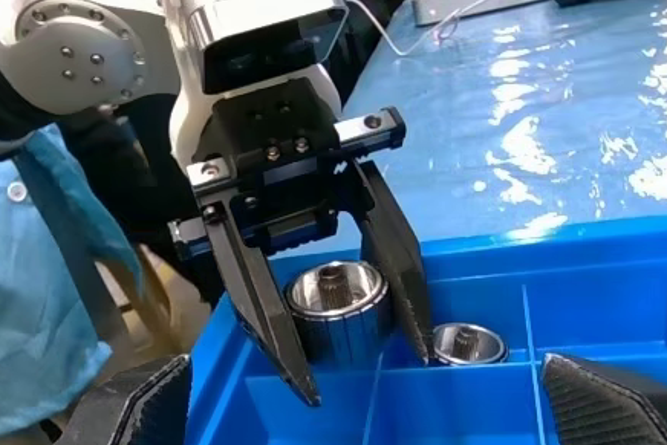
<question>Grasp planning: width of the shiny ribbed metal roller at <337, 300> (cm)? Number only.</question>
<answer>2.9</answer>
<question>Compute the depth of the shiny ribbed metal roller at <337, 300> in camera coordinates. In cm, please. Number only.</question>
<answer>19.8</answer>
